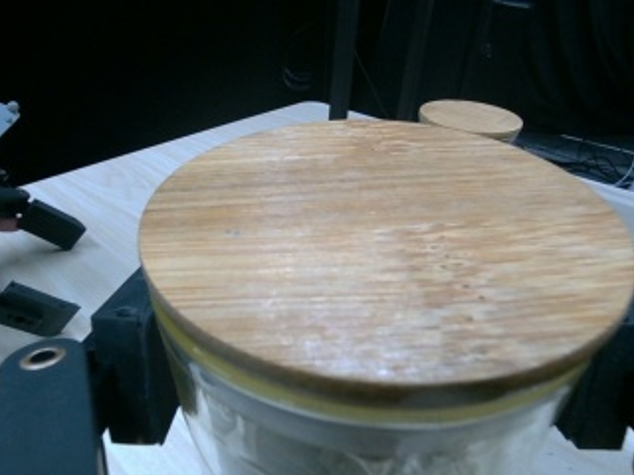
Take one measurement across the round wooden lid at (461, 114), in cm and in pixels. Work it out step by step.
True span ≈ 6.5 cm
Edges: (423, 106), (520, 127)
Span in the image = √((520 − 423)² + (127 − 106)²) = 99 px
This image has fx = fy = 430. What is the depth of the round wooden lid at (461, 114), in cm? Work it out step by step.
Depth = focal length × true span ÷ span in the image = 430 × 6.5 ÷ 99 = 28.2 cm
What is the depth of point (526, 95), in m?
2.08
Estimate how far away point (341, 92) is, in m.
0.29
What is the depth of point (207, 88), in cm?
140.6
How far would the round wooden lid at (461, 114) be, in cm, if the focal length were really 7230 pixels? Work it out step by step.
Depth = focal length × true span ÷ span in the image = 7230 × 6.5 ÷ 99 = 474.7 cm
